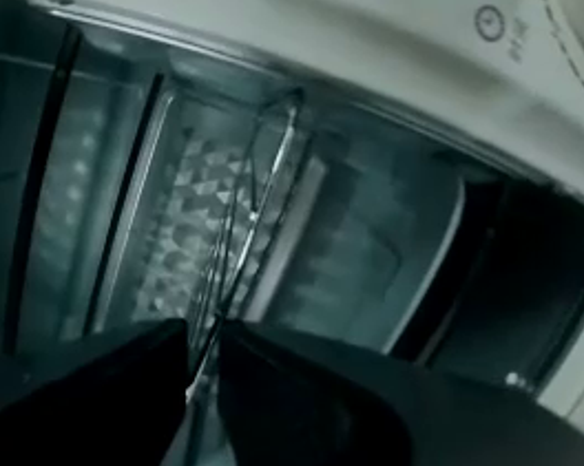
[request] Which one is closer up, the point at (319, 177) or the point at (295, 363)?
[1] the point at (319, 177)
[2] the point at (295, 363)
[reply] 2
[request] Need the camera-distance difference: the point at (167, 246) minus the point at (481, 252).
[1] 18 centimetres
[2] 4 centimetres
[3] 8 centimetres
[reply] 1
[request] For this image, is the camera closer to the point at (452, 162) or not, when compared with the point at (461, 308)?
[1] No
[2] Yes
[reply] 2
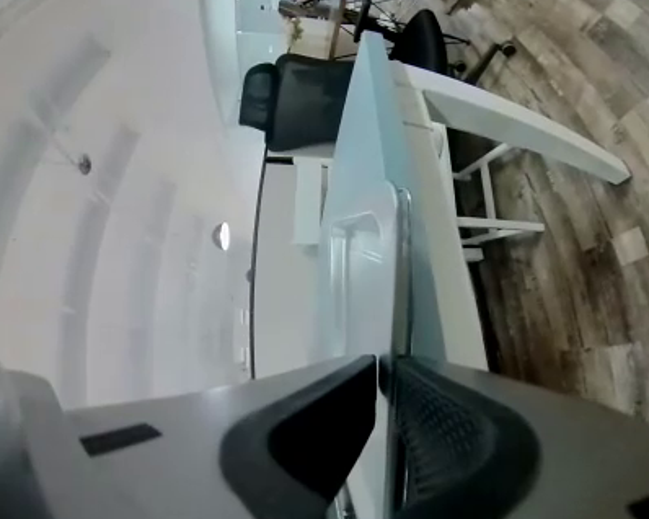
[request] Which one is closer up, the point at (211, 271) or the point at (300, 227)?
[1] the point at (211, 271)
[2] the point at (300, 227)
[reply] 2
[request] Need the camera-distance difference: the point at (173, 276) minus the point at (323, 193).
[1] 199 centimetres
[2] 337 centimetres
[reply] 2
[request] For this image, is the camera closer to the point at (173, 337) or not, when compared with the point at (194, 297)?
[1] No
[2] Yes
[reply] 2
